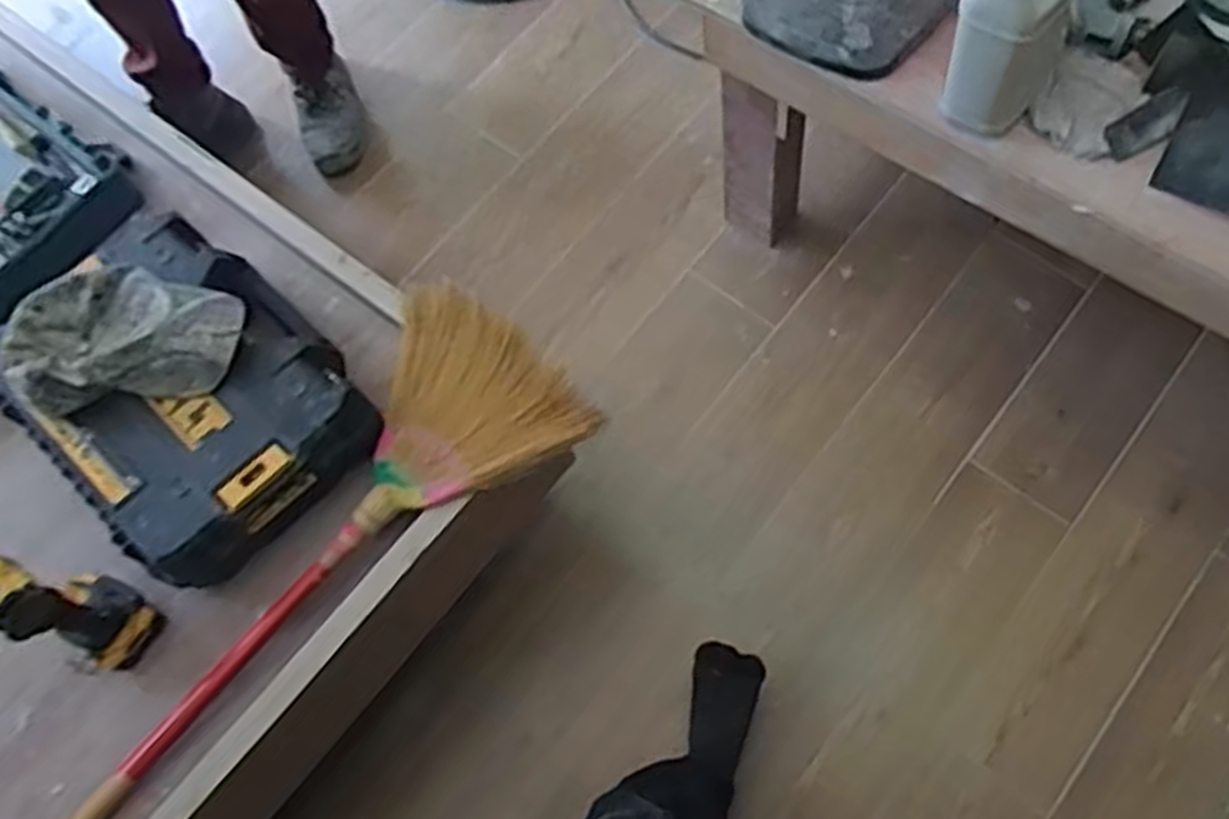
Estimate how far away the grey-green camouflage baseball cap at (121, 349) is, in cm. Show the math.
Edge pixels: (0, 353), (246, 315)
Actual size ≈ 30.2 cm
Apparent size = √((246 − 0)² + (353 − 315)²) = 249 px
Focal length ≈ 960 px
Depth = focal length × actual size ÷ apparent size = 960 × 30.2 ÷ 249 = 116.4 cm
